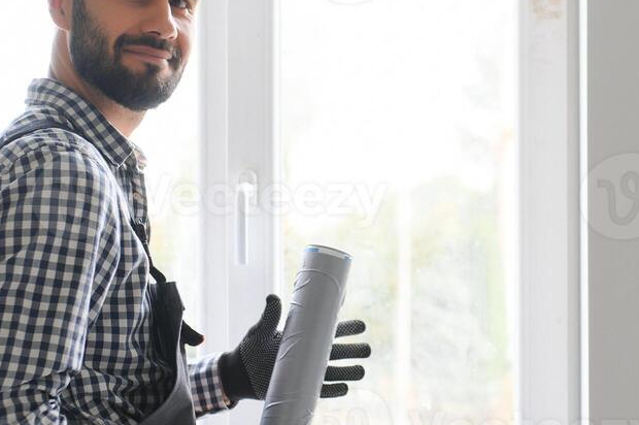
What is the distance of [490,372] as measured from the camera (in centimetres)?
179

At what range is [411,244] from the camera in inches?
70.7

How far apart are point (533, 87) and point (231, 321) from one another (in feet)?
2.12

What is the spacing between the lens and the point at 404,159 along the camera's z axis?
5.93ft

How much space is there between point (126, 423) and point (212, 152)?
26.6 inches

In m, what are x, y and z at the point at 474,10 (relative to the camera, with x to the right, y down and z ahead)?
(0.27, -0.35, 1.80)

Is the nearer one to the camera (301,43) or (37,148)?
(37,148)

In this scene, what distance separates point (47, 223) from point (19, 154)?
0.10 m

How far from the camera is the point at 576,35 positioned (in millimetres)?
1745

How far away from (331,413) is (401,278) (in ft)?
0.86

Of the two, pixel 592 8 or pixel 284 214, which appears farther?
pixel 284 214

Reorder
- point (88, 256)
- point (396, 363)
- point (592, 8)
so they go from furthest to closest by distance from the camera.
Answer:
1. point (396, 363)
2. point (592, 8)
3. point (88, 256)

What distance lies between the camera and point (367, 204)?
181 centimetres

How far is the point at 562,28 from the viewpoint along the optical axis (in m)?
1.75

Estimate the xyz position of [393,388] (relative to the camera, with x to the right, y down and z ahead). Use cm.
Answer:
(13, 30, 180)

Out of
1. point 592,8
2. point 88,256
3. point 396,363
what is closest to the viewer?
point 88,256

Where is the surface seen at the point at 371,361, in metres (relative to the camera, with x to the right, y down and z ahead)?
(0.09, 0.26, 1.81)

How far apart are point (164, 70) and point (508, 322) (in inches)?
31.1

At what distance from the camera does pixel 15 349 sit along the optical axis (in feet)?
3.50

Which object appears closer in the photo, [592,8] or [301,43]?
[592,8]

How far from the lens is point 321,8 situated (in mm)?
1823

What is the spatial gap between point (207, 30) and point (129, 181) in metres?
0.59

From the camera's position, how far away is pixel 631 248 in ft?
4.94
